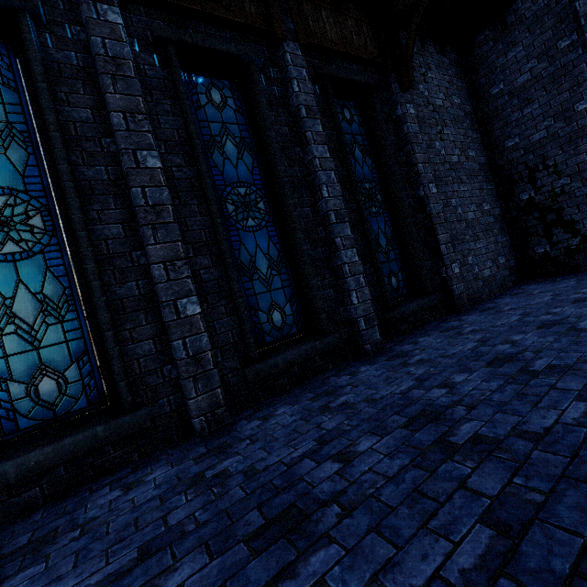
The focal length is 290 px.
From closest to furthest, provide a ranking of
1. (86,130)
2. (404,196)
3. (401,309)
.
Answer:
1. (86,130)
2. (401,309)
3. (404,196)

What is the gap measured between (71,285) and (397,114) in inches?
289

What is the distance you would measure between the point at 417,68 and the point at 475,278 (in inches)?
217

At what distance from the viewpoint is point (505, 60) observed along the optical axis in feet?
26.0

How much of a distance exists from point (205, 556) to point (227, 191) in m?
4.46

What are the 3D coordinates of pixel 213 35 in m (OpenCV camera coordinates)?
(-1.31, -4.22, 4.80)

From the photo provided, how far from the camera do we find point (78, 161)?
358 centimetres

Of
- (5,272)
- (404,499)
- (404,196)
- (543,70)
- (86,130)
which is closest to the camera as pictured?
(404,499)

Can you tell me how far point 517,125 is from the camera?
26.3 feet

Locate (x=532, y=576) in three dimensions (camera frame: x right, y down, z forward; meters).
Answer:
(0.97, 1.15, 1.19)

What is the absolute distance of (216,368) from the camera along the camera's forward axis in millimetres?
4039

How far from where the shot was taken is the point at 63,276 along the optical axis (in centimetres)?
353

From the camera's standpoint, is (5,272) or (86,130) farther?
(86,130)

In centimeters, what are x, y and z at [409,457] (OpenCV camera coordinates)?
(85, 120, 214)

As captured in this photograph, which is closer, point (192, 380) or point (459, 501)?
point (459, 501)

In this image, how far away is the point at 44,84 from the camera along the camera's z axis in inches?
134

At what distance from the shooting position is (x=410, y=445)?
2281mm

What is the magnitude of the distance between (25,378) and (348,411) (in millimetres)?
3563

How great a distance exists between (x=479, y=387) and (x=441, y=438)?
3.20ft

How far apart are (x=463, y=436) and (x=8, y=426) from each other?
14.4 ft

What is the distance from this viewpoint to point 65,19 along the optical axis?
12.3 feet

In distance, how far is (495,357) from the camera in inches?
140

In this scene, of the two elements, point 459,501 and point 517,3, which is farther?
point 517,3
